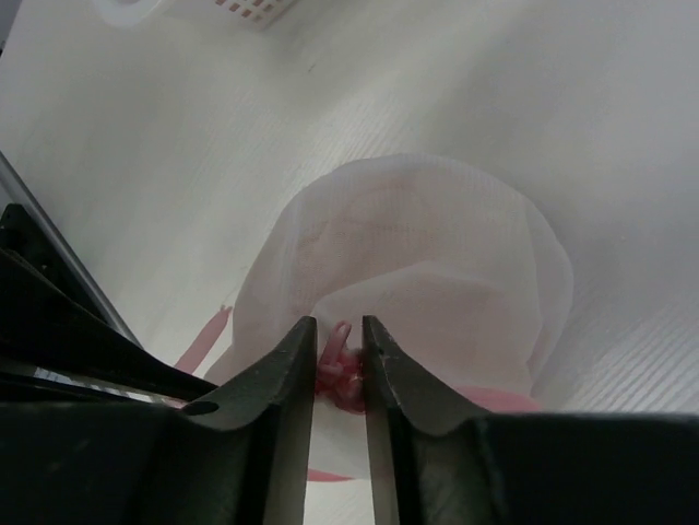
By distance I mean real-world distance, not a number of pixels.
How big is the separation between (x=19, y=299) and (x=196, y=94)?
275mm

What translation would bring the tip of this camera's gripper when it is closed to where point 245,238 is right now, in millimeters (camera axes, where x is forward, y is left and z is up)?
(174, 75, 41)

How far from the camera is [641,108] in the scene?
0.695 ft

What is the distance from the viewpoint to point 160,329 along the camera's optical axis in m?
0.366

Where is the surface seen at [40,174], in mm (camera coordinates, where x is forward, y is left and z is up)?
(438, 319, 95)

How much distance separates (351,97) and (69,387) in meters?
0.231

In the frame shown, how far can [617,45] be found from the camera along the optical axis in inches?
8.48

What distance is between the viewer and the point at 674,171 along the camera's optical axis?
0.678ft

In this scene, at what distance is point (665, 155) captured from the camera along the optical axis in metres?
0.208

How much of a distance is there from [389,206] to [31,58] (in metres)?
0.435

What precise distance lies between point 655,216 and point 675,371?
0.077 m

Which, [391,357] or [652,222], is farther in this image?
[652,222]

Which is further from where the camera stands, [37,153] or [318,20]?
[37,153]

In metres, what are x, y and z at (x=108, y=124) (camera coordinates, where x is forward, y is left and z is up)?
(0.389, 0.221, 0.130)

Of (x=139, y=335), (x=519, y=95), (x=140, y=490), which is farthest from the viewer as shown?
(x=139, y=335)

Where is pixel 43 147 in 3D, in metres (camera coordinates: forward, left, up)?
(0.435, 0.315, 0.122)

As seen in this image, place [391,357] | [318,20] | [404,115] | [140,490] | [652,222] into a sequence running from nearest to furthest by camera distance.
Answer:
[140,490]
[391,357]
[652,222]
[404,115]
[318,20]

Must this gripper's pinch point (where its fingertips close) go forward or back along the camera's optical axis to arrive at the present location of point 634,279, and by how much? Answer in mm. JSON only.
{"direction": "forward", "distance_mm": 66}

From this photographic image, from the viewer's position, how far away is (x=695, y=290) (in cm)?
20.4

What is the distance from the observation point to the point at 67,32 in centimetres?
41.3

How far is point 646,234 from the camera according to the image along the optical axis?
21.2 centimetres

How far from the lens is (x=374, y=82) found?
274 mm

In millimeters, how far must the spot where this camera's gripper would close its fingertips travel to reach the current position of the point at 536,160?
157

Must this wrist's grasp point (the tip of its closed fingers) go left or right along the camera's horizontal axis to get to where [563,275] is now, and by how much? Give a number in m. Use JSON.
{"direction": "right", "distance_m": 0.116}

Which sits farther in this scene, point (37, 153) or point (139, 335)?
point (37, 153)

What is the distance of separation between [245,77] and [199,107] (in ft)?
0.161

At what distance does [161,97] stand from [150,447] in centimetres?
39.0
